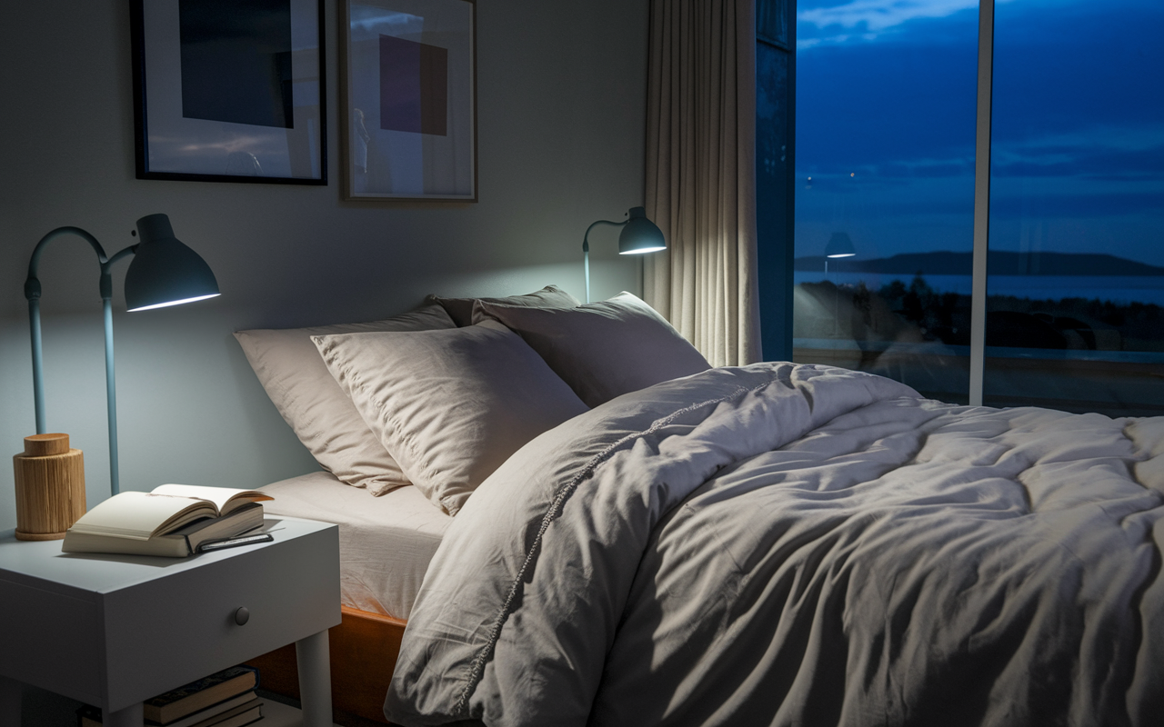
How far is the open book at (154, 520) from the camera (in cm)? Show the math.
Opposite edges: (81, 516), (262, 524)
Actual span ≈ 31.6 cm
Span in the image = √((262 - 81)² + (524 - 516)²) = 181 px
Focal length ≈ 950 px
Distance = focal length · actual span / span in the image = 950 · 31.6 / 181 = 165.9 cm
